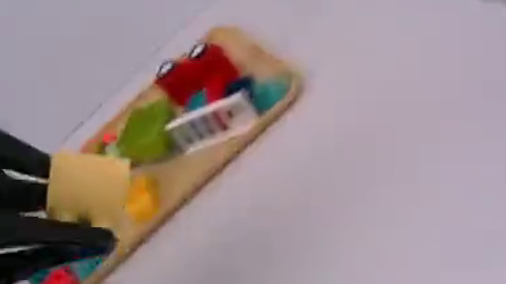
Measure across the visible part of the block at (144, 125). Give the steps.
Real size ≈ 6.9 cm
Edge pixels: (143, 162), (146, 105)
Size in pixels = √((146 − 143)² + (162 − 105)²) = 57 px
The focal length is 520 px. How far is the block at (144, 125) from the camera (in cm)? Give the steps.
Depth = focal length × real size ÷ size in pixels = 520 × 6.9 ÷ 57 = 62.9 cm
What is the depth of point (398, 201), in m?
0.383
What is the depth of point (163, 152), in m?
0.585
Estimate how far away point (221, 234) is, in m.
0.473
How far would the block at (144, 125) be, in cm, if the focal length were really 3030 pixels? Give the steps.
Depth = focal length × real size ÷ size in pixels = 3030 × 6.9 ÷ 57 = 366.8 cm
